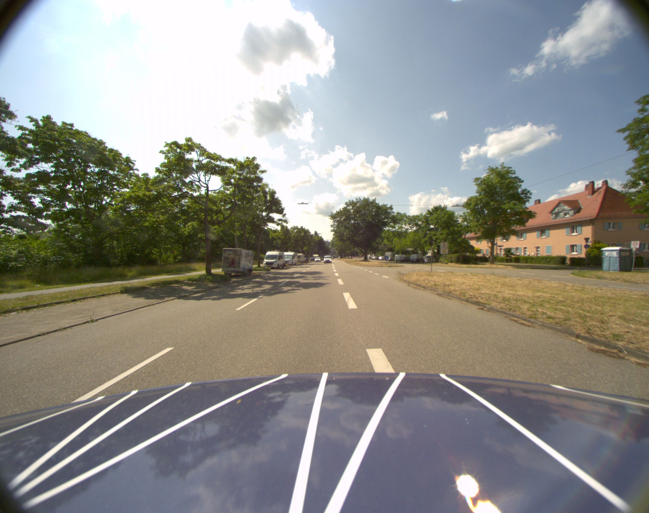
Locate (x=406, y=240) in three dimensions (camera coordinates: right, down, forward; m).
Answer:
(24.79, -5.74, 69.94)

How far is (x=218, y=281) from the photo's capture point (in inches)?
597

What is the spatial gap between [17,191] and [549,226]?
59.4 metres

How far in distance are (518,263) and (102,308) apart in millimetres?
53007

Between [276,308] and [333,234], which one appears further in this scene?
[333,234]

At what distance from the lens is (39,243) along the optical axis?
20.4 m

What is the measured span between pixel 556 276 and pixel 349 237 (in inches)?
1492

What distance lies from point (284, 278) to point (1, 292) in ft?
46.5

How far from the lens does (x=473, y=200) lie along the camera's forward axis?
3218cm

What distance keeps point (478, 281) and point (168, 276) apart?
22812mm

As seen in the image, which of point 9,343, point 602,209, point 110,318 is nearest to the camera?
point 9,343

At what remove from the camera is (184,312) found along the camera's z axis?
7474 mm

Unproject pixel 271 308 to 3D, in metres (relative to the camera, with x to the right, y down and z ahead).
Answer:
(-1.82, 1.67, 7.63)

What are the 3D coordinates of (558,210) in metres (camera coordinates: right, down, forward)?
(36.51, -7.69, 35.77)

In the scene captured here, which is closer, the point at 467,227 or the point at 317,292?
the point at 317,292

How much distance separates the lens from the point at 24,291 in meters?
10.8

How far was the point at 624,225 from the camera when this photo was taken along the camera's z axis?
29590mm

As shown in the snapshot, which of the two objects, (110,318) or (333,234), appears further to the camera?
(333,234)

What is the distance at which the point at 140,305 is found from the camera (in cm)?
852

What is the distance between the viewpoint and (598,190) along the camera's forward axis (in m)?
32.9

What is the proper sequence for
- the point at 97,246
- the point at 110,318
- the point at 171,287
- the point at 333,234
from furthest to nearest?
the point at 333,234
the point at 97,246
the point at 171,287
the point at 110,318

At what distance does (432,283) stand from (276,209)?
769 inches

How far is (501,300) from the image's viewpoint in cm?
742
